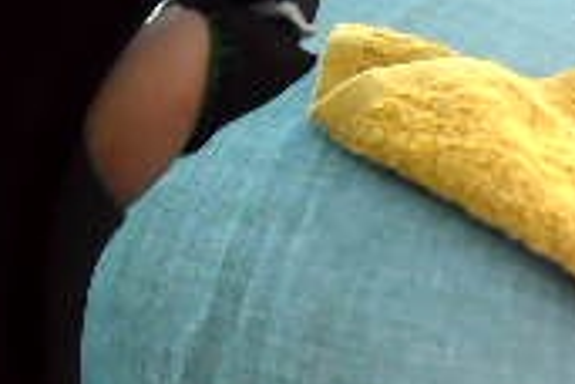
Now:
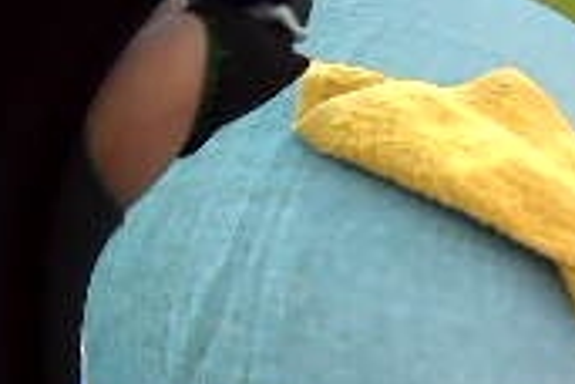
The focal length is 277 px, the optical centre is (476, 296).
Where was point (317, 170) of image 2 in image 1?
[343, 178]
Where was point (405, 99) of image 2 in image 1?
[481, 83]
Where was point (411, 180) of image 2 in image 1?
[492, 211]
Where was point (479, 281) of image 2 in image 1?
[562, 355]
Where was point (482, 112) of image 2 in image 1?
[570, 116]
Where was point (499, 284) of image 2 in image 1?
out of view
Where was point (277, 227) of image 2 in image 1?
[282, 266]
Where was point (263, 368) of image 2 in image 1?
out of view
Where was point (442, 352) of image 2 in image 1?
out of view
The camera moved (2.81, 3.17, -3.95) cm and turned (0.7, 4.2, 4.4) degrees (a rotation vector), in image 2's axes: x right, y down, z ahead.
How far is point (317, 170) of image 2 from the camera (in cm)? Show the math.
Match in image 1: (343, 178)
Lens distortion: too large to triangulate
Estimated depth ≈ 13.0 cm
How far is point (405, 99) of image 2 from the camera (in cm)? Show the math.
Match in image 1: (481, 83)
Lens distortion: too large to triangulate
Estimated depth ≈ 12.5 cm
